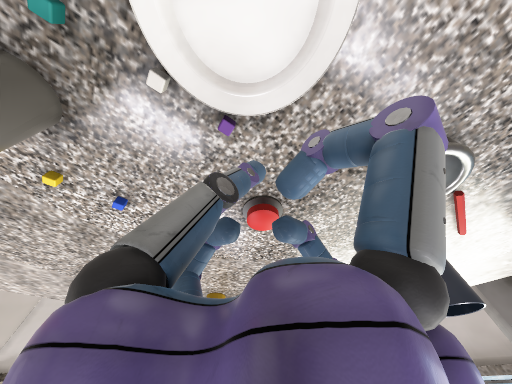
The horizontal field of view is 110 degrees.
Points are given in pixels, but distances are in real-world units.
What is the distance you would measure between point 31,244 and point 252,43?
1.972 ft

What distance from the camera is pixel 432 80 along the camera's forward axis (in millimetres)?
192

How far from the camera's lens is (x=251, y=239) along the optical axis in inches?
15.33

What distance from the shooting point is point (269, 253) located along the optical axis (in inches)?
16.88

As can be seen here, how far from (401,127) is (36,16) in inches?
11.59

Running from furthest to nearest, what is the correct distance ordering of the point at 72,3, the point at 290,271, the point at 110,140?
1. the point at 110,140
2. the point at 72,3
3. the point at 290,271

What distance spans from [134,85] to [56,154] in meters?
0.17

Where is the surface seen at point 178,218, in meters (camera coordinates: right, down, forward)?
(-0.029, 0.010, 0.068)

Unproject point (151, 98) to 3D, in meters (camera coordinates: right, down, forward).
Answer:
(-0.118, -0.105, 0.203)

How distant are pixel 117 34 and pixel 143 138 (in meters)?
0.10

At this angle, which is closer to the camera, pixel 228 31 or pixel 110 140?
pixel 228 31

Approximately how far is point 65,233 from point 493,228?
0.88m

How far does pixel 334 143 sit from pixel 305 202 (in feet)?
0.76

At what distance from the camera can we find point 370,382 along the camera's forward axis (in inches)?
0.84

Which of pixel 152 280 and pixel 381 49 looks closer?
pixel 152 280

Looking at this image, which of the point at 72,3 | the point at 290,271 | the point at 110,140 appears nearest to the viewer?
the point at 290,271

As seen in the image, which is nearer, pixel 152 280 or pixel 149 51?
pixel 152 280

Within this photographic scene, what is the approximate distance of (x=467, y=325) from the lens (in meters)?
1.41

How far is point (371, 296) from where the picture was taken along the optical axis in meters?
0.03

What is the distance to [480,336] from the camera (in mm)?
1343

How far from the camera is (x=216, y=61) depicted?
6.95 inches

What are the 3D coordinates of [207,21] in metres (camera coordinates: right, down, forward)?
(-0.042, -0.149, 0.158)

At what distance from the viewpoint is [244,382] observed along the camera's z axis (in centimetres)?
2.4
